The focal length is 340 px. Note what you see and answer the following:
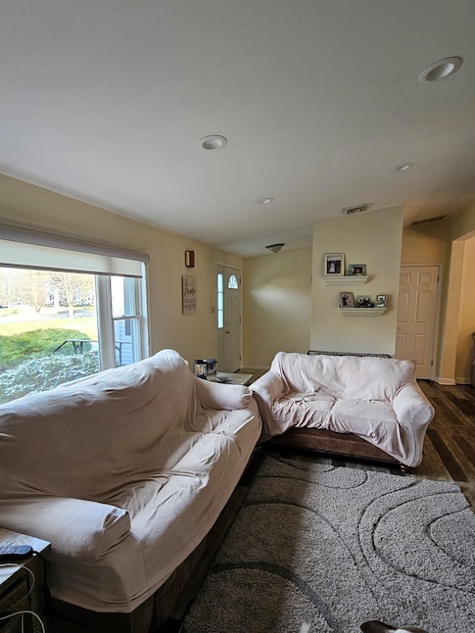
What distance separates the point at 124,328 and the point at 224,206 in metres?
1.53

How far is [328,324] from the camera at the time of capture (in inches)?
192

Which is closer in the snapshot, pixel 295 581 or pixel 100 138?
pixel 295 581

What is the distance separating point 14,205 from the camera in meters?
2.18

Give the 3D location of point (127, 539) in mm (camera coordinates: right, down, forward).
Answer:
(-420, 859, 1255)

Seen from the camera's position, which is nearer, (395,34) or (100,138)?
(395,34)

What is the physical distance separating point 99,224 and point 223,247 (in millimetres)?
2789

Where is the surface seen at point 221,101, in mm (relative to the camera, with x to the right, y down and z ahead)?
(-73, -1022, 1733)

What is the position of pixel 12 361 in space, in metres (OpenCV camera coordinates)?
(-1.47, 0.30, 2.24)

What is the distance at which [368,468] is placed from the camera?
8.92ft

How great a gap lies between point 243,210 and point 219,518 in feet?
9.30

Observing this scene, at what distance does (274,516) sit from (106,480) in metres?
1.06

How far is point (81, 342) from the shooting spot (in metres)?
2.89

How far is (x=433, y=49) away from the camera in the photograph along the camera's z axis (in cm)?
153

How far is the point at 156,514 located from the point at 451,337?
214 inches

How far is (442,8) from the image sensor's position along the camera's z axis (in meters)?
1.31

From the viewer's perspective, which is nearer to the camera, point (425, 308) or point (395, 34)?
point (395, 34)

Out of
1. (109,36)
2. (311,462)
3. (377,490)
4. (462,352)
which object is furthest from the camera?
(462,352)

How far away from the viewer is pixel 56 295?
2.62 meters

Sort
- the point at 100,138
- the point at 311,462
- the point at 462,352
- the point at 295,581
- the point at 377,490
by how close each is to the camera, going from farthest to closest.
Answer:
the point at 462,352 → the point at 311,462 → the point at 377,490 → the point at 100,138 → the point at 295,581

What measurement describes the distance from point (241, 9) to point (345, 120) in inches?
41.4

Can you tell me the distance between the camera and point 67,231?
8.43ft

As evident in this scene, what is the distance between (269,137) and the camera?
7.12ft
